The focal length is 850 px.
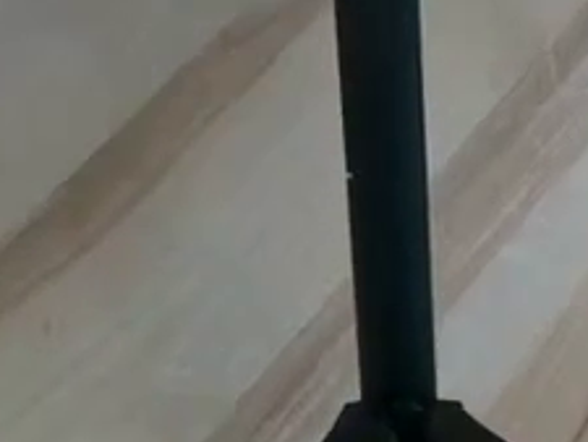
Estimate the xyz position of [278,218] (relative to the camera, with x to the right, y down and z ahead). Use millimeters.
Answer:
(-3, 0, 147)

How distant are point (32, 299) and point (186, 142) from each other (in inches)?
1.36

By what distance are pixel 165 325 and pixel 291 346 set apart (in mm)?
24

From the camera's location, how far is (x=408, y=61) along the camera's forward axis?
0.097 meters

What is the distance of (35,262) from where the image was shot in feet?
0.419

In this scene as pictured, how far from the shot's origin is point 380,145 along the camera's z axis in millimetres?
98

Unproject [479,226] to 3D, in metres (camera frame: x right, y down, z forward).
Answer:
(0.037, 0.001, 0.170)

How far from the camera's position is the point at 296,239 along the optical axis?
14.9 centimetres

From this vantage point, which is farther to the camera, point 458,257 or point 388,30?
point 458,257

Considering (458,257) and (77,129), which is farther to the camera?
(458,257)

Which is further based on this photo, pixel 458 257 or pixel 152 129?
pixel 458 257

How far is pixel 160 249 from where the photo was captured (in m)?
0.137

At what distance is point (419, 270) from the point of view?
0.102 meters

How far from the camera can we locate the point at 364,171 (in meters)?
0.100

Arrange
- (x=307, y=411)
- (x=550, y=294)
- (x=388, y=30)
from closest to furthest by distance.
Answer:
(x=388, y=30) < (x=307, y=411) < (x=550, y=294)

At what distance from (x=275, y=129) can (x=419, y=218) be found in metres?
0.051

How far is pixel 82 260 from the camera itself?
0.431 ft

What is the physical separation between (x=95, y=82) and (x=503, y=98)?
0.270ft

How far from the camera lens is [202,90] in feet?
0.457

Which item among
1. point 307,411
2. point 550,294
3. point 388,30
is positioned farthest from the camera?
point 550,294

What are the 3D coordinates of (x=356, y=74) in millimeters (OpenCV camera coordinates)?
(7, -17, 98)

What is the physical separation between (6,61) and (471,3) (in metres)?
0.088

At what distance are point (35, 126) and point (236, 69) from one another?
34 mm
